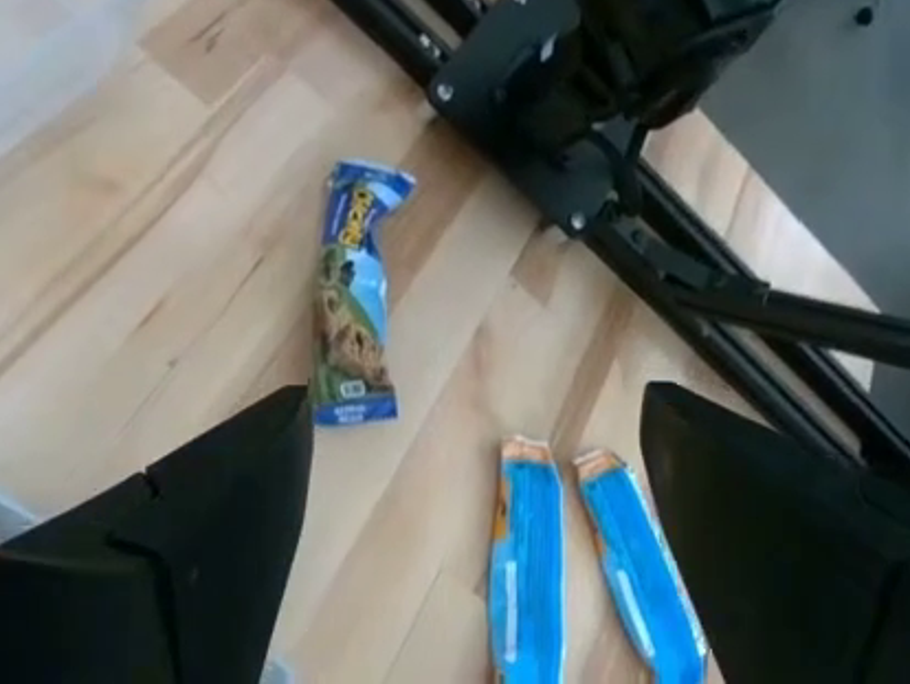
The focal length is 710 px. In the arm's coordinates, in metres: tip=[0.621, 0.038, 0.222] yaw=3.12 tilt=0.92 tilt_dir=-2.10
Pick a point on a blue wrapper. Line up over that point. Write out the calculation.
Blue wrapper: at (352, 388)
Where the gripper would land: (154, 537)
Offset right in the picture ≈ 0.070 m
Offset up in the picture ≈ 0.064 m
Picture right, in the arm's axes = (cos(yaw), sin(yaw)) = (cos(3.12), sin(3.12)) = (-1.000, 0.022)
Picture up, in the arm's axes = (-sin(yaw), cos(yaw)) = (-0.022, -1.000)
Move = offset right * picture right + offset up * picture up = 0.070 * (-1.000, 0.022) + 0.064 * (-0.022, -1.000) = (-0.071, -0.062) m
Goal = tip + move = (0.621, 0.038) + (-0.071, -0.062) = (0.550, -0.024) m
Length of the move = sqrt((-0.071)^2 + (-0.062)^2) = 0.094 m
Lined up before moving (within 0.02 m)? 0.094 >= 0.02, so no
